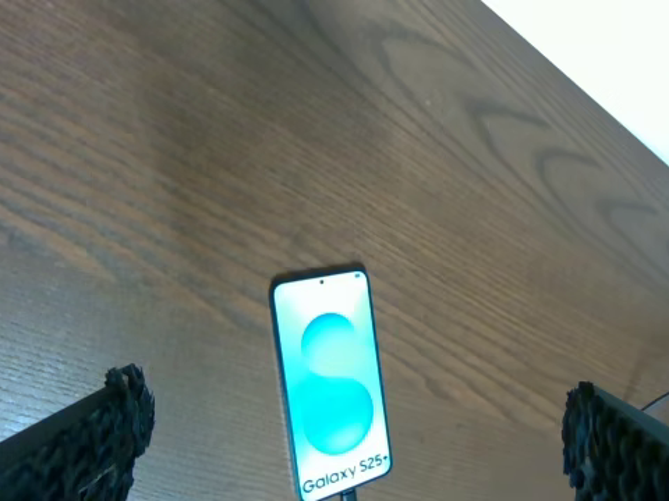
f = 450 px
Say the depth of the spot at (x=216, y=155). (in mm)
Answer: 306 mm
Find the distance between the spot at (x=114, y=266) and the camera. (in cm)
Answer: 27.8 cm
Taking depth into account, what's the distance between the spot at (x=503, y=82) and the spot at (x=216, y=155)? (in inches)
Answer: 11.1 in
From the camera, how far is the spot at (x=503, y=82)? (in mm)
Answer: 420 mm
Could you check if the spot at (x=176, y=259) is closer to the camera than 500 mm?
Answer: yes
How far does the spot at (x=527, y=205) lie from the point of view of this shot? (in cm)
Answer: 42.6 cm
